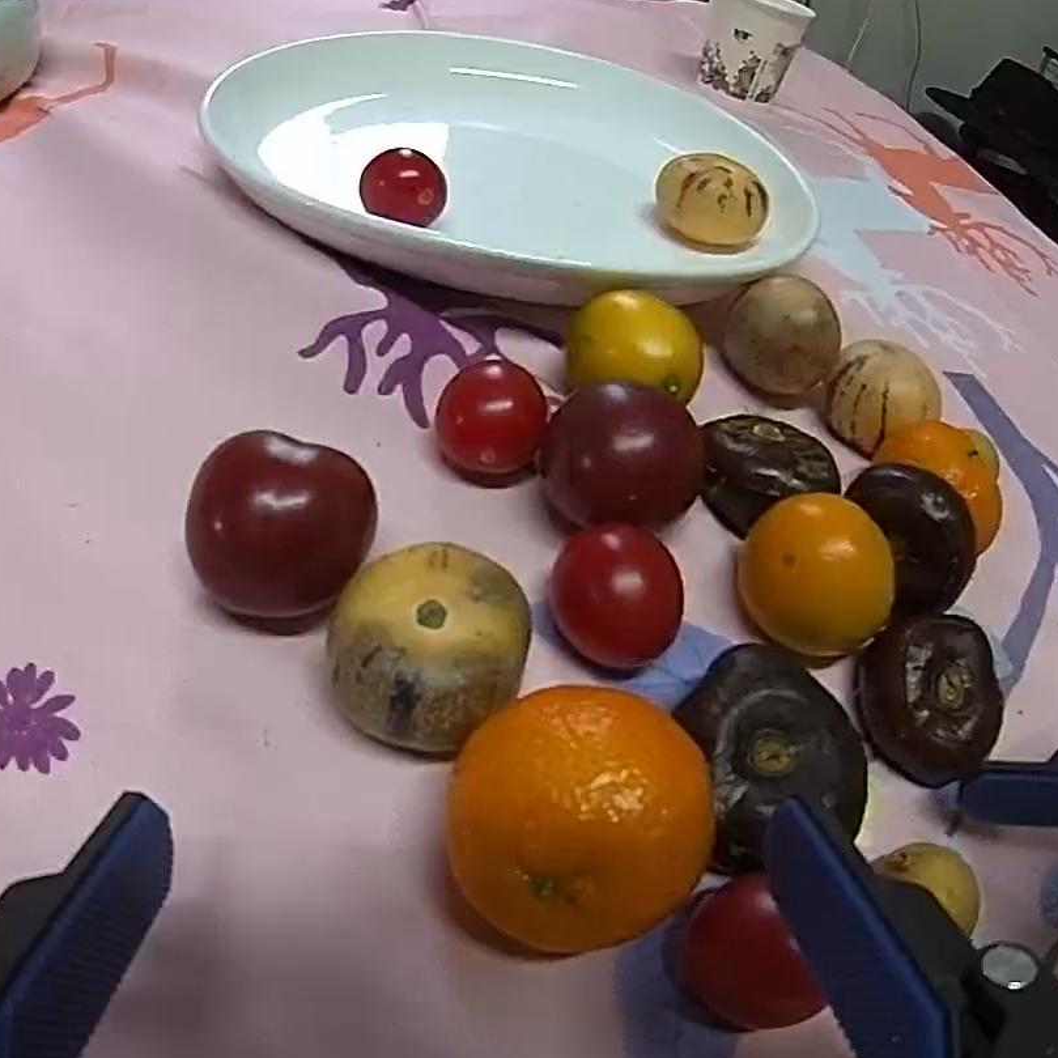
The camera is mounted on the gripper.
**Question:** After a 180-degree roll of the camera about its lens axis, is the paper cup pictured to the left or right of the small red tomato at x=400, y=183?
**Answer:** Left.

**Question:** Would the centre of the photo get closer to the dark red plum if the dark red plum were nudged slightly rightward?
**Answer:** Yes.

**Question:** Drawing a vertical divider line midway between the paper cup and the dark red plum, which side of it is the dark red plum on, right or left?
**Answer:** Left.

